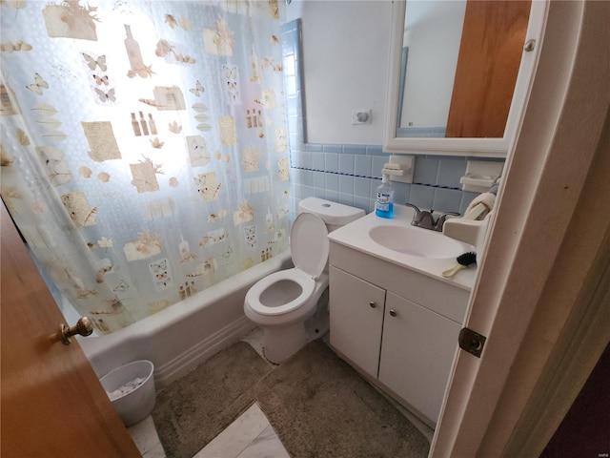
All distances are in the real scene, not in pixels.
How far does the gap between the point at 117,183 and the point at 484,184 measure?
156 centimetres

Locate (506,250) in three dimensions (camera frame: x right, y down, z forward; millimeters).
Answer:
(289, 31, 352)

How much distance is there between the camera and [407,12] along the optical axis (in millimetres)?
1016

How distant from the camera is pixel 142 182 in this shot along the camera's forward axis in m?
1.16

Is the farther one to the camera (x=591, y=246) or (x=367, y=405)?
(x=367, y=405)

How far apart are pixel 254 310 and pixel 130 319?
0.65 metres

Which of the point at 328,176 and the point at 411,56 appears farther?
the point at 328,176

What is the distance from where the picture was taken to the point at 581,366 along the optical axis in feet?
1.22

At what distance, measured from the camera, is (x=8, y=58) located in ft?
2.72

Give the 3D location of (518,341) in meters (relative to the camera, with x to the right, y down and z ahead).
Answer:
(0.32, 0.17, 0.37)

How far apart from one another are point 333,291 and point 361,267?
257mm

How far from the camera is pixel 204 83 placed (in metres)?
1.24

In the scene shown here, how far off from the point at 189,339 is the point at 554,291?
1.58 m

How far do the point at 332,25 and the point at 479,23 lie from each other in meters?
0.71

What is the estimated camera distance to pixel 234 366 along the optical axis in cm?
144

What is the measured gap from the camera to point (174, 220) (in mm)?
1312

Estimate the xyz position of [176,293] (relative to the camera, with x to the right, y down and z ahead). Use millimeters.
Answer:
(-745, 374, 1430)

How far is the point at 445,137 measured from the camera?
105 centimetres

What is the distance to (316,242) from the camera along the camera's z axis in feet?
4.89

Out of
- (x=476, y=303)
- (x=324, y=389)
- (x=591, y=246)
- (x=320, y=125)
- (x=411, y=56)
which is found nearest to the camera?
(x=591, y=246)

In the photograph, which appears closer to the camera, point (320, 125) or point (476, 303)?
point (476, 303)

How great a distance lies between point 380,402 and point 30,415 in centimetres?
127

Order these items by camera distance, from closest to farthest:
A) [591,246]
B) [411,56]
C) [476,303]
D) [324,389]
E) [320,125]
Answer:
[591,246] → [476,303] → [411,56] → [324,389] → [320,125]
